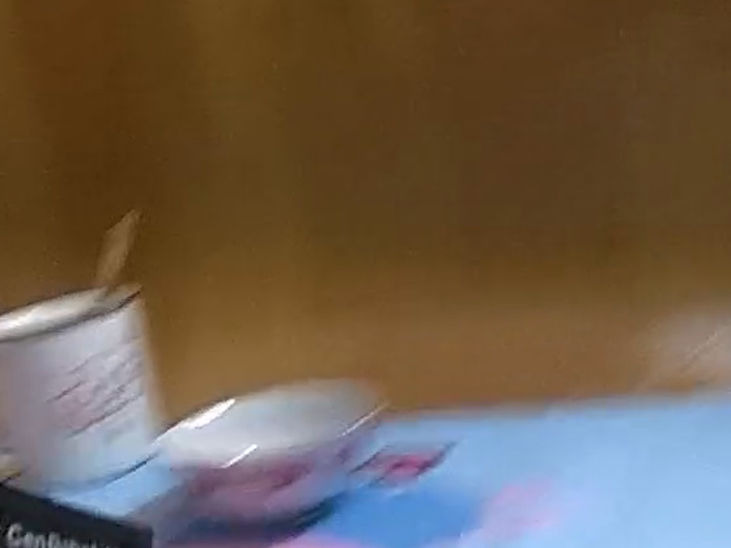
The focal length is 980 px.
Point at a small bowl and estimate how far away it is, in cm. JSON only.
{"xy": [258, 459], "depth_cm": 36.1}
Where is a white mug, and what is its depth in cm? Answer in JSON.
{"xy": [62, 370], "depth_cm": 46.1}
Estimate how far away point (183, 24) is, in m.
0.53
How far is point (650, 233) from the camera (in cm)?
52.0
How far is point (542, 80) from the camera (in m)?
0.51
